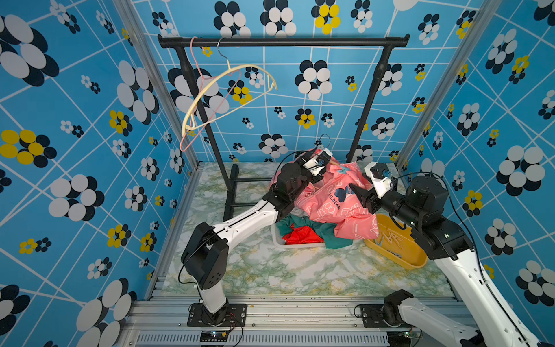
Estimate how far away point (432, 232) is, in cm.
44.4
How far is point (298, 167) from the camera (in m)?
0.59
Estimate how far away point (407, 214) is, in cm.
50.5
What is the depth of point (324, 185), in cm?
74.9
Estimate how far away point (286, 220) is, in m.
0.88
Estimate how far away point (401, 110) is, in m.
1.01
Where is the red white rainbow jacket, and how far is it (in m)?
(303, 235), 0.843 m
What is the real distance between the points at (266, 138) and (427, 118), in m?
0.78
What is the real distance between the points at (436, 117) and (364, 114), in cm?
46.8
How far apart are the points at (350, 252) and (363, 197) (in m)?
0.43
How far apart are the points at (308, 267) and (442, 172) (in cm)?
71.6
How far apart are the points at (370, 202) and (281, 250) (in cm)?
48.6
